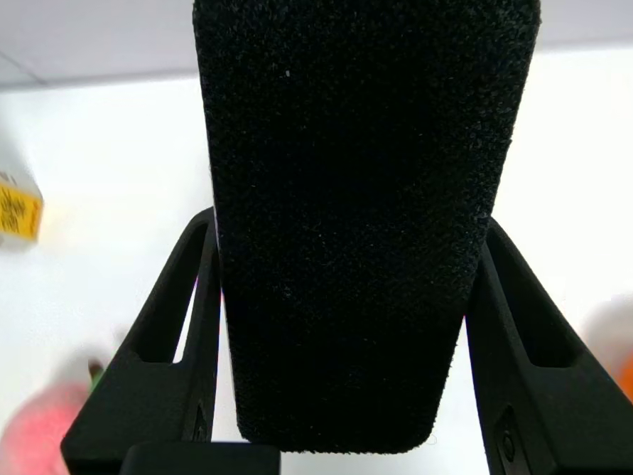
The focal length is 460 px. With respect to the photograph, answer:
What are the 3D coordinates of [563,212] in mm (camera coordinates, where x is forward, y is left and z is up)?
(325, -170, 17)

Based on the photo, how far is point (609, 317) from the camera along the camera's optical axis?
0.303 m

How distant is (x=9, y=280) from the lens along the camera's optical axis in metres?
0.410

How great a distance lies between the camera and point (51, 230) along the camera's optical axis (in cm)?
41.2

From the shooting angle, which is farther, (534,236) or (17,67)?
(17,67)

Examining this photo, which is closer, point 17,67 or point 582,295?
point 582,295

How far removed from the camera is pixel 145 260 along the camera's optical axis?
0.383m

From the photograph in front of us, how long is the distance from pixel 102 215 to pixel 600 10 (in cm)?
40.5

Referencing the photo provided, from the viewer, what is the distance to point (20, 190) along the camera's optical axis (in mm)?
393

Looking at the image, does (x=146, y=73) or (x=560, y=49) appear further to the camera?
(x=146, y=73)

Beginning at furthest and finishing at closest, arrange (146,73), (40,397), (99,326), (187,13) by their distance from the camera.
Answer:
(146,73), (99,326), (187,13), (40,397)

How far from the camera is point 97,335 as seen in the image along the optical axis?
378mm

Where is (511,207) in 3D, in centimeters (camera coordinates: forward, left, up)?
(33.4, -13.8, 2.1)

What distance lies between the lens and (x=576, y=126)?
335mm

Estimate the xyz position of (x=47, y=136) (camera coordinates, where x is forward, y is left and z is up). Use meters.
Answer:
(0.436, 0.263, 0.098)

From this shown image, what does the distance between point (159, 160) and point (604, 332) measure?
14.25 inches

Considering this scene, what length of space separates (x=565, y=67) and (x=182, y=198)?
0.313m

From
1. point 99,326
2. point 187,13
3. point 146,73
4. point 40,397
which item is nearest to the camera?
point 40,397

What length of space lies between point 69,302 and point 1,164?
170 millimetres

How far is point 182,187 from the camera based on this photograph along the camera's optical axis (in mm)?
389

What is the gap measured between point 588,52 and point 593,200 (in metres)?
0.110

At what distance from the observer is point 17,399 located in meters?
0.382

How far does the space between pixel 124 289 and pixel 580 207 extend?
1.161 ft
